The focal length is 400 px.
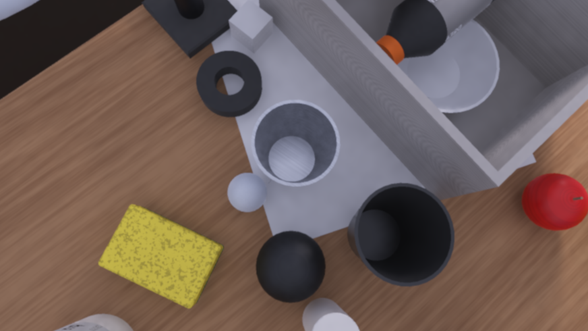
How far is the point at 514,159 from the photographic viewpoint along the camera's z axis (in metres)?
0.322

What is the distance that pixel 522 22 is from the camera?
429mm

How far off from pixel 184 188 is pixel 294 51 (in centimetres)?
19.8

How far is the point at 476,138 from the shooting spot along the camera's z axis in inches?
17.62

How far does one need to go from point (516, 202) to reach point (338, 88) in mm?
235

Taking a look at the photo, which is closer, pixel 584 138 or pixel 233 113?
pixel 233 113

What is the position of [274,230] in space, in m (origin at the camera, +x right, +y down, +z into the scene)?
(-0.021, 0.069, 0.419)

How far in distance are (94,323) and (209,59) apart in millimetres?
280

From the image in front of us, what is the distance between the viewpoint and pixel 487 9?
1.487ft

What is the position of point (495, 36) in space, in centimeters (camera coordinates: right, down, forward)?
(24.0, -15.4, 47.1)

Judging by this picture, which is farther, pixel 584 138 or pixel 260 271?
pixel 584 138

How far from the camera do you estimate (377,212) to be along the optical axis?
42.5 cm

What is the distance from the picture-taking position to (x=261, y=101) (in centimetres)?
44.4

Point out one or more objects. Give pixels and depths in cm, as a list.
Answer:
- cup [402,234]: 41.6 cm
- ball [290,267]: 34.8 cm

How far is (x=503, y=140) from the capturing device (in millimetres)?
397

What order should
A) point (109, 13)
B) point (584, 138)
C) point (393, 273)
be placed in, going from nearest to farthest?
point (393, 273), point (584, 138), point (109, 13)

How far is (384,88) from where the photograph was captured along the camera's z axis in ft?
1.172

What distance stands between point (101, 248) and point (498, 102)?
463 millimetres
